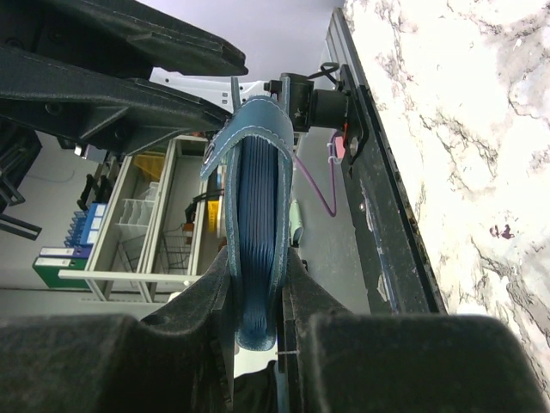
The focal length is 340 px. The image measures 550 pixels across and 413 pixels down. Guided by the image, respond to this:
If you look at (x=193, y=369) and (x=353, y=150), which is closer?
(x=193, y=369)

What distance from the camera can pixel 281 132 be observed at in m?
0.117

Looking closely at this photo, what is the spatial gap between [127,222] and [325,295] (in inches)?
103.02

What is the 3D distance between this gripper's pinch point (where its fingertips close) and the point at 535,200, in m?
0.182

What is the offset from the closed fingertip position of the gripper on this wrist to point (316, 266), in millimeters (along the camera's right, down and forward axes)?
(92, 107, 599)

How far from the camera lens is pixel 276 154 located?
117 mm

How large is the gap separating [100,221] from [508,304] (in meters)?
2.576

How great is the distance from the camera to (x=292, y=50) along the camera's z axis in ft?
2.581

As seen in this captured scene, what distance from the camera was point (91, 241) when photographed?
2290mm

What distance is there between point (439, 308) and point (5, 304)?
293.2 centimetres

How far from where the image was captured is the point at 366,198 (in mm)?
481

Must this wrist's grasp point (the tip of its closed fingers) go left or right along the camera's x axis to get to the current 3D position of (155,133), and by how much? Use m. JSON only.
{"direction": "left", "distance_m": 0.051}

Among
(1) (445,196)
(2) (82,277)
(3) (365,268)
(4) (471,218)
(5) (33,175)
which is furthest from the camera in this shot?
(5) (33,175)

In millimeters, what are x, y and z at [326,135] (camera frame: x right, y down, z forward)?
(104, -157, 723)

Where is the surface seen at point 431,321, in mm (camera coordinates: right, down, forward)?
(15, 11, 33)

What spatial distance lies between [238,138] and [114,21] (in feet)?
0.217

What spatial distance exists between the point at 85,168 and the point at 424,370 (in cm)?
324.7

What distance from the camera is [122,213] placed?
2.495m

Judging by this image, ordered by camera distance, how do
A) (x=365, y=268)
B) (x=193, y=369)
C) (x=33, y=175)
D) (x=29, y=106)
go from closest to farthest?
(x=193, y=369) → (x=29, y=106) → (x=365, y=268) → (x=33, y=175)

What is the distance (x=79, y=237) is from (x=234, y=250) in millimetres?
2622

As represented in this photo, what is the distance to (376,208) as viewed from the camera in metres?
0.449

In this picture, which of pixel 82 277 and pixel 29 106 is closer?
pixel 29 106

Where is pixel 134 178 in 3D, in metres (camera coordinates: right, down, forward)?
(-1.167, -0.248, 2.736)

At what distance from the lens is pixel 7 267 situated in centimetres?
227.4

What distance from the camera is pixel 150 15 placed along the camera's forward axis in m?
0.118

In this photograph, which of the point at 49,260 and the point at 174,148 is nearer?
the point at 49,260

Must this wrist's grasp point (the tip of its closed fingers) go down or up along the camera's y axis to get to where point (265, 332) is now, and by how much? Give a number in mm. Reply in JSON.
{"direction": "down", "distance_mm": 22}
